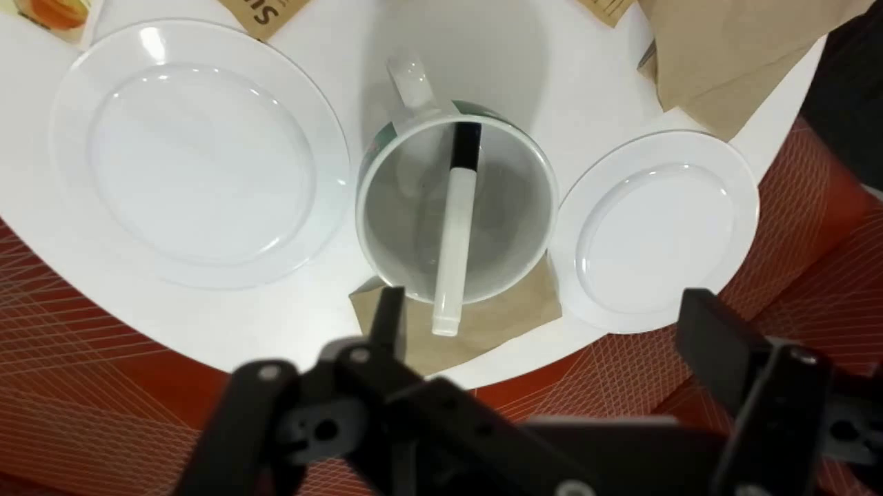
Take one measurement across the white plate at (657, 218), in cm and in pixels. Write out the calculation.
Real size ≈ 18.4 cm
Edges: (560, 294), (747, 164)
Apparent size = √((747 − 560)² + (294 − 164)²) = 228 px
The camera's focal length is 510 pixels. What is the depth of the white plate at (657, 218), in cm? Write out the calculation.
Depth = focal length × real size ÷ apparent size = 510 × 18.4 ÷ 228 = 41.2 cm
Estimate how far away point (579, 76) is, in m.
0.359
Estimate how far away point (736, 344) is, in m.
0.128
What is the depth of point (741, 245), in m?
0.452
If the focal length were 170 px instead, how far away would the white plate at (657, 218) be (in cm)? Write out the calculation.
Depth = focal length × real size ÷ apparent size = 170 × 18.4 ÷ 228 = 13.7 cm
